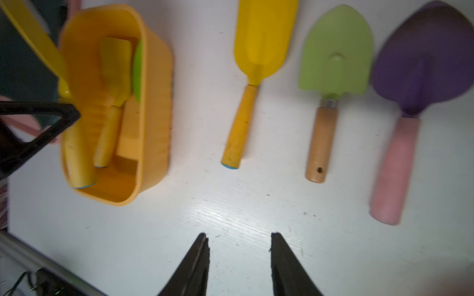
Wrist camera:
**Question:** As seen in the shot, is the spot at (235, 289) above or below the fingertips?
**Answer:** below

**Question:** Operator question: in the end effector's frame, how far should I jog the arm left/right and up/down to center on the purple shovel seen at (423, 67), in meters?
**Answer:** right 0.178, up 0.081

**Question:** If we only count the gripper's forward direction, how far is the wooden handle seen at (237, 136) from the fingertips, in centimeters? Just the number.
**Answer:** 12.7

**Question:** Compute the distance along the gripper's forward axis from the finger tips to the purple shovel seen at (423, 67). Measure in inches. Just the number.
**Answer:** 4.4

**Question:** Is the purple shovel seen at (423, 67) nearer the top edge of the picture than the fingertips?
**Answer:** yes

